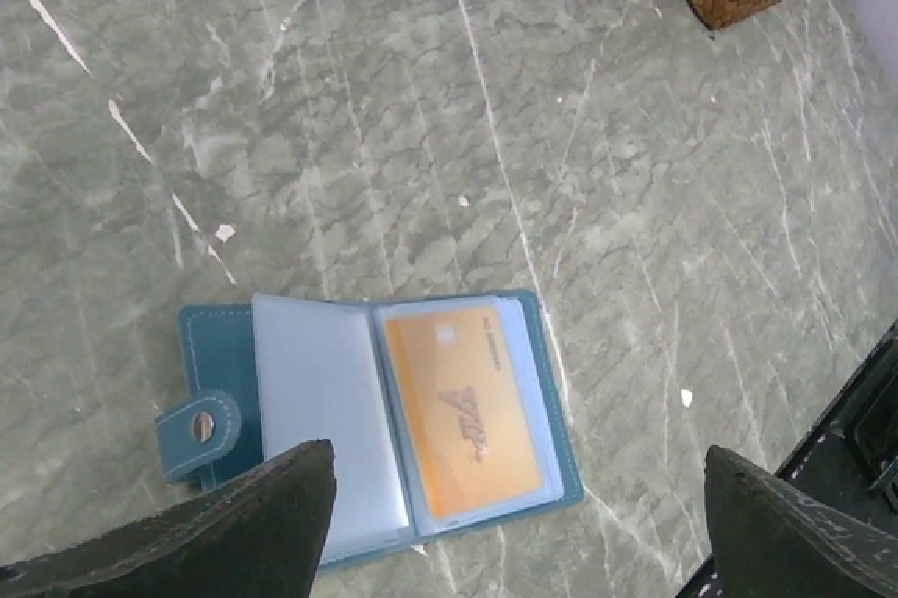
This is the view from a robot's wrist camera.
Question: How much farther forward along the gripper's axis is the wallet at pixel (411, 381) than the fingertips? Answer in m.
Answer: Around 0.094m forward.

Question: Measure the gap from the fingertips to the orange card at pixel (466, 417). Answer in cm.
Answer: The fingertips are 14.2cm from the orange card at pixel (466, 417).

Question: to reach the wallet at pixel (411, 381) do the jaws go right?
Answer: No.

